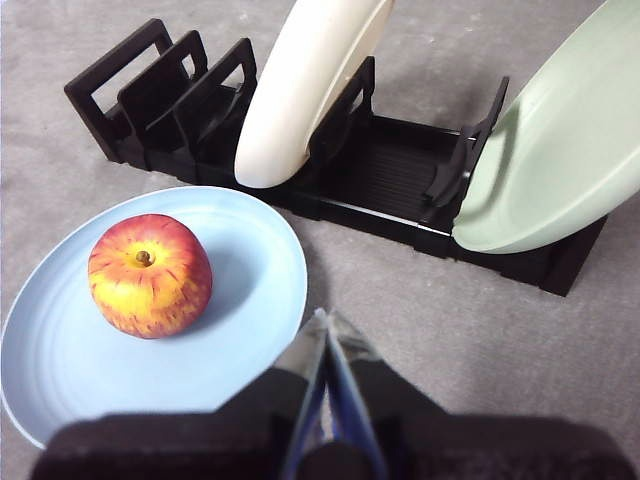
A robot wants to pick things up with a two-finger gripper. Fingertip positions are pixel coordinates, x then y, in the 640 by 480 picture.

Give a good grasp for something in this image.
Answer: [[91, 326], [217, 240]]

